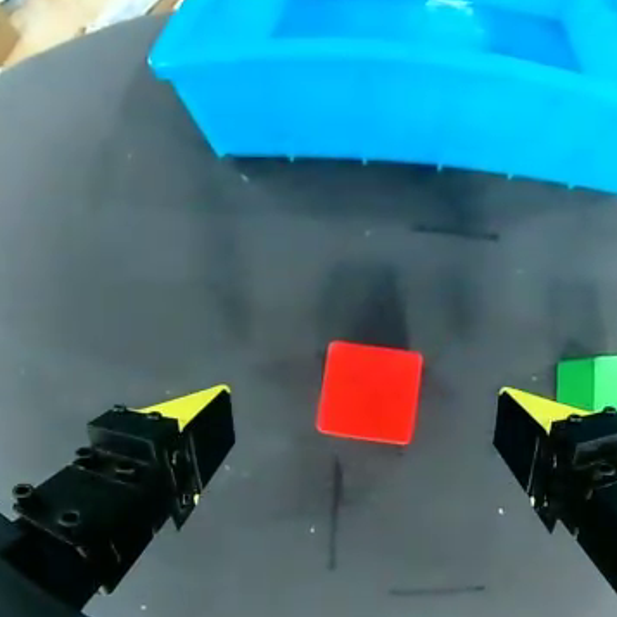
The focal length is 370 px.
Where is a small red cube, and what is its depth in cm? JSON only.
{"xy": [370, 381], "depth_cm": 10.8}
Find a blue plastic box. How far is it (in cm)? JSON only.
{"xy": [320, 61], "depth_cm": 10.0}
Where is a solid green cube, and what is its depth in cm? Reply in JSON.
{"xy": [593, 384], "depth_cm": 10.8}
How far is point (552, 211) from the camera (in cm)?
15.9
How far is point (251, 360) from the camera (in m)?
0.137
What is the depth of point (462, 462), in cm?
12.5
